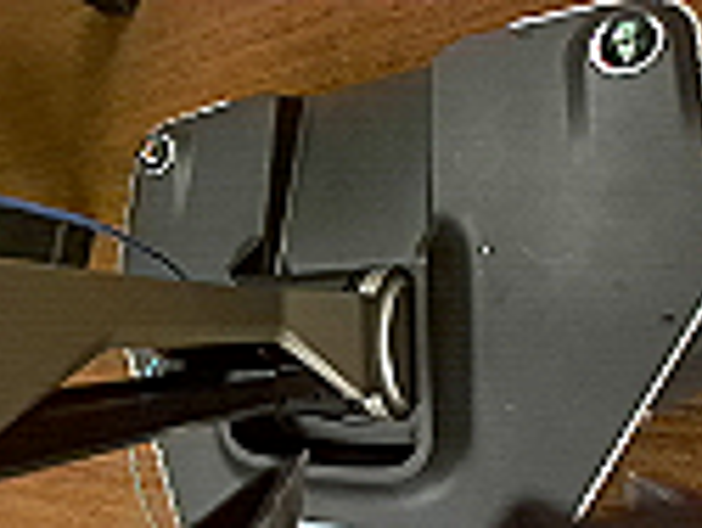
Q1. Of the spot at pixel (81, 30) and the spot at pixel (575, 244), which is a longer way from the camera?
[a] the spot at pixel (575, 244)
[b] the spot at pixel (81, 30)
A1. [b]

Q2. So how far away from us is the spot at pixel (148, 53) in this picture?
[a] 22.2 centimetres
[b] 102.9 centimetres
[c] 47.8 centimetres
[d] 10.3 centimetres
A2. [b]

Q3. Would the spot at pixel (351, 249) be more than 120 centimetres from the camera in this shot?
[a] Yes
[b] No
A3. [b]

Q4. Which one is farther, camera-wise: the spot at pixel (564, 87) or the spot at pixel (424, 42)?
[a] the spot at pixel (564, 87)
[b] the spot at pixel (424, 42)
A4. [b]

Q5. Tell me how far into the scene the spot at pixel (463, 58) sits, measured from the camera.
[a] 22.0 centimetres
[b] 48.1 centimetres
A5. [b]

